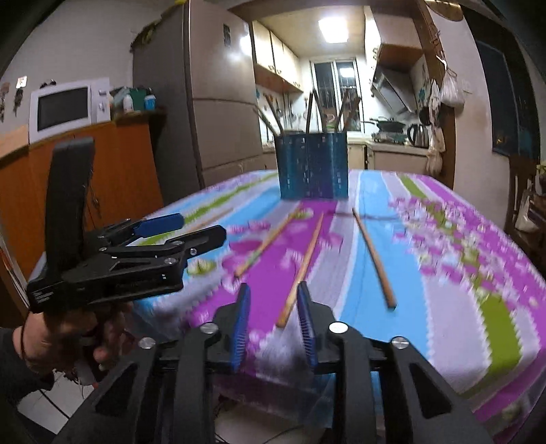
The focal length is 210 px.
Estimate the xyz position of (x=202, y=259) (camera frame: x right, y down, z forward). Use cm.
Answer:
(-8.8, 3.3, 25.6)

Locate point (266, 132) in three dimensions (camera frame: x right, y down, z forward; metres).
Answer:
(-0.070, -1.316, 2.525)

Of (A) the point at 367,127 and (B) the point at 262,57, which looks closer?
(B) the point at 262,57

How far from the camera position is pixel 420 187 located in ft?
1.548

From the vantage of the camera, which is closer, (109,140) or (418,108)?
(109,140)

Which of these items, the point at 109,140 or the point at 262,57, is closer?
the point at 109,140

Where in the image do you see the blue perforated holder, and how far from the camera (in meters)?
(312,167), 0.396 meters

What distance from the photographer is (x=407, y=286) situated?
0.162 meters

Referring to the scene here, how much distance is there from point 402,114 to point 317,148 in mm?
2417

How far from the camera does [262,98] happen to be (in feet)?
8.172

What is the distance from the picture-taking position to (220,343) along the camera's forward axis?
7.3 cm

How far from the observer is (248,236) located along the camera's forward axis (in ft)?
0.991

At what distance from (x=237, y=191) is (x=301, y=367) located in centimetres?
52.1

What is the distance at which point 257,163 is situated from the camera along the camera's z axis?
129.0cm

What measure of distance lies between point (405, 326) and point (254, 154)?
128.1 cm

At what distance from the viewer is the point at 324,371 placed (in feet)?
0.213

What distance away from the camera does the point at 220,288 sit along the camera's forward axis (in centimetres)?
20.0
